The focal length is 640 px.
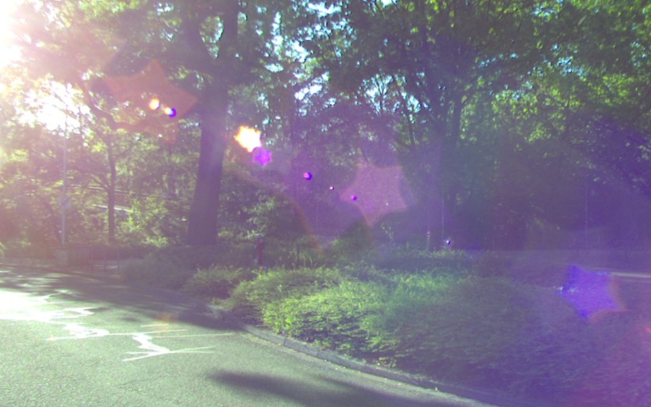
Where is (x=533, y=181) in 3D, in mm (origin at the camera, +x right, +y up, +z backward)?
(10773, 1125, -32228)

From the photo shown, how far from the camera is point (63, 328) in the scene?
12.5m

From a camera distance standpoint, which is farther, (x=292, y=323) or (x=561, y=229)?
(x=561, y=229)

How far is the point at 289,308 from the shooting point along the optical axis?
32.7 feet

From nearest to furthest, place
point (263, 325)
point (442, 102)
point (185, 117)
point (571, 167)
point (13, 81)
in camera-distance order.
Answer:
point (263, 325) < point (442, 102) < point (13, 81) < point (185, 117) < point (571, 167)

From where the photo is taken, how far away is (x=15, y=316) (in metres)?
14.5

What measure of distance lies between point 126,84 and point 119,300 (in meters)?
7.91

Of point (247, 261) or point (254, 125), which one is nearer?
point (247, 261)

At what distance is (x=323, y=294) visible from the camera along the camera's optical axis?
34.5 ft

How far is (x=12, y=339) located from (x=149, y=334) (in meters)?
2.07

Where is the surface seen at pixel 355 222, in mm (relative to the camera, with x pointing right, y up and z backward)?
(2129, -1261, -43789)

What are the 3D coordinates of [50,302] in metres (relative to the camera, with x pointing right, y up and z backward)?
(-7.21, -2.55, -18.00)

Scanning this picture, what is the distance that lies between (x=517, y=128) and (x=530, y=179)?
2.73 metres

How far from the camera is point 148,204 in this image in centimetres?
3910

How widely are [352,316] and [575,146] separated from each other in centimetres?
2308

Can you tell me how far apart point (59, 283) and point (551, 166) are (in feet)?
77.0

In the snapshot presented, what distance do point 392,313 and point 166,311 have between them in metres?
8.72

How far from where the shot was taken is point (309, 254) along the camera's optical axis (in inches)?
1067

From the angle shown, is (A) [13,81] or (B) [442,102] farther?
(A) [13,81]

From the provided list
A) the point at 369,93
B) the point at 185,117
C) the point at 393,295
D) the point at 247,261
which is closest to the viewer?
the point at 393,295

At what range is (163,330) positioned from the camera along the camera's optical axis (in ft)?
39.4

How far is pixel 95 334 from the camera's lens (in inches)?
456

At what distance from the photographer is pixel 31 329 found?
40.5 ft
